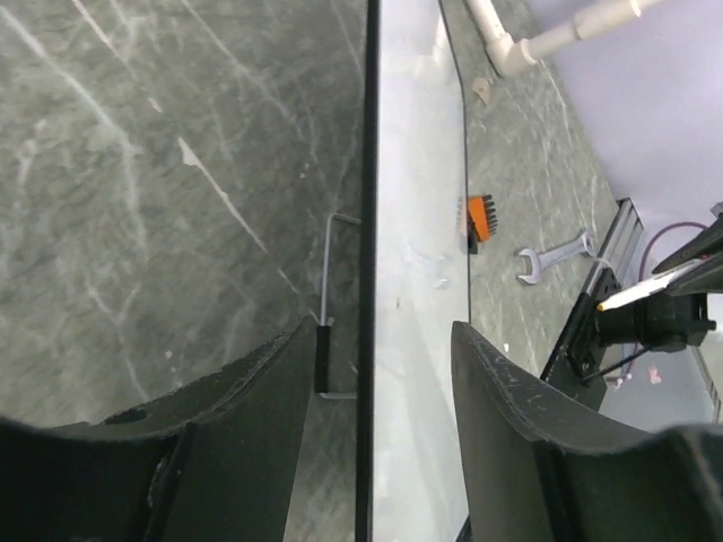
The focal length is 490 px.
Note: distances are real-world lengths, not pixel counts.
Q1. Any idea how far the spot at pixel 597,306 is from the spot at pixel 244,386?
A1. Approximately 70.0 centimeters.

Q2. From this vantage point, how far off is the spot at pixel 557,86?
A2. Roughly 72.9 centimeters.

Q3. How far into the scene is the spot at pixel 310,110, counting from the camera?
A3. It's about 42.2 centimeters away.

